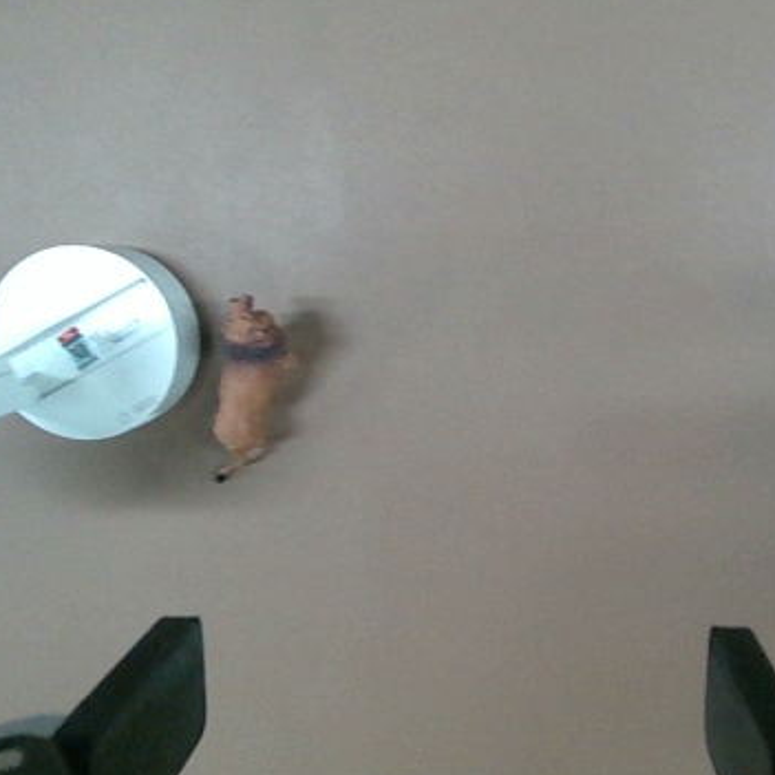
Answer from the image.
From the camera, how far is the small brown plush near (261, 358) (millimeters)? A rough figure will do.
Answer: Approximately 478 millimetres
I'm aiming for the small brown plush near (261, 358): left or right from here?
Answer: Left
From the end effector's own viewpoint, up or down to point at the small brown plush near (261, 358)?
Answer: Up
